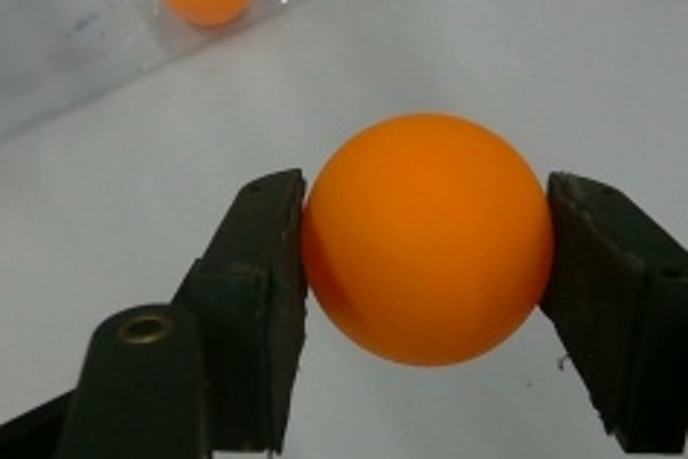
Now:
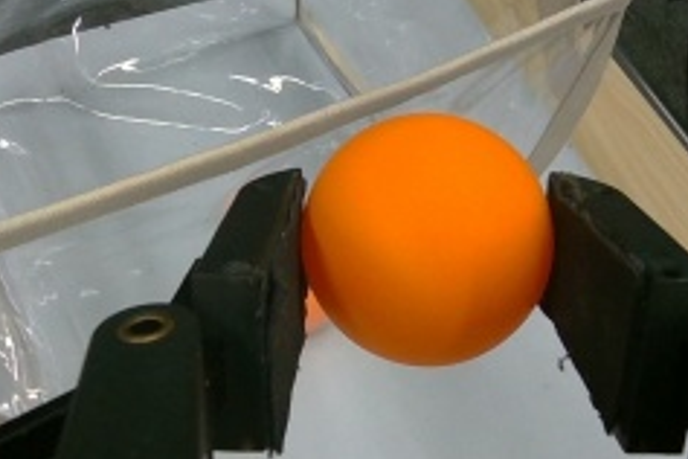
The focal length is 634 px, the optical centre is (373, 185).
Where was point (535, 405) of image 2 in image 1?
[527, 95]
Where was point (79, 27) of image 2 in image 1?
out of view
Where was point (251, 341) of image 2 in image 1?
on the gripper
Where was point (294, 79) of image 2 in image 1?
out of view
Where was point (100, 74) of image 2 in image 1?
out of view
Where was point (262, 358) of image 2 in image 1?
on the gripper
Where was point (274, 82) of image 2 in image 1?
out of view
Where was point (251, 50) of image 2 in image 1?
out of view
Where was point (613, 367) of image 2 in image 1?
on the gripper
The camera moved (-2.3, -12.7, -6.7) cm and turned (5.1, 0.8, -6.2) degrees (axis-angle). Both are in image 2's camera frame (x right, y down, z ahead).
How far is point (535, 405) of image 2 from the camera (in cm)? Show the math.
Match in image 1: (527, 95)
Lens distortion: small
With the camera's turn undone = (527, 95) rotated by (-5.1, -0.8, 6.2) degrees = (522, 169)
Shift in y = 169 - 405 = -236 px
Pixels from centre = 169 - 185 = -16 px
Depth = (focal length * move down - pixels from centre * move ahead) / shift = (634 * (-12.7) - (-16) * (-6.7)) / (-236) = (-8051.8 - 107.2) / (-236) = -8159 / (-236) = 34.6 cm
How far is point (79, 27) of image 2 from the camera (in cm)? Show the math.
Match in image 1: out of view, so can't triangulate
Depth by eye: about 38.9 cm
